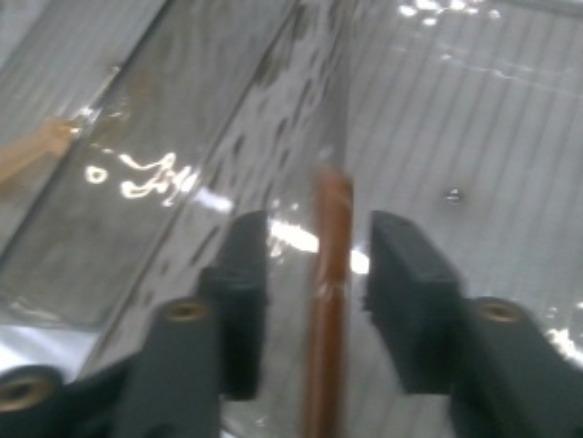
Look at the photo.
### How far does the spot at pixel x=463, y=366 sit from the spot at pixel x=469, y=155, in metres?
roughly 0.147 m

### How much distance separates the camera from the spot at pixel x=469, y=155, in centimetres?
19.4 cm, roughly.

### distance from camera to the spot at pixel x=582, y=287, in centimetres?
I'd say 17.0 cm.

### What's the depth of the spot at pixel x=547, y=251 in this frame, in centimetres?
17.6 cm from the camera.

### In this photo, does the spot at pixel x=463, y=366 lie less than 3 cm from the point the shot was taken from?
No

